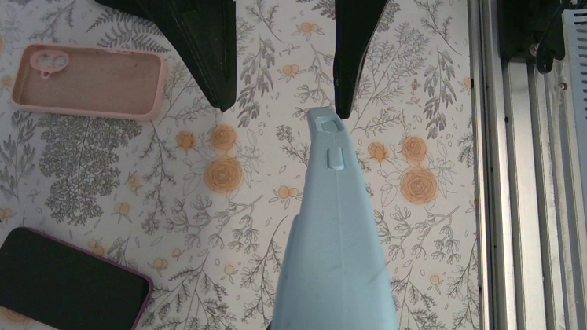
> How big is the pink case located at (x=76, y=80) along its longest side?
6.2 inches.
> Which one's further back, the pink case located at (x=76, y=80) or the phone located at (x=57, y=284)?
The pink case.
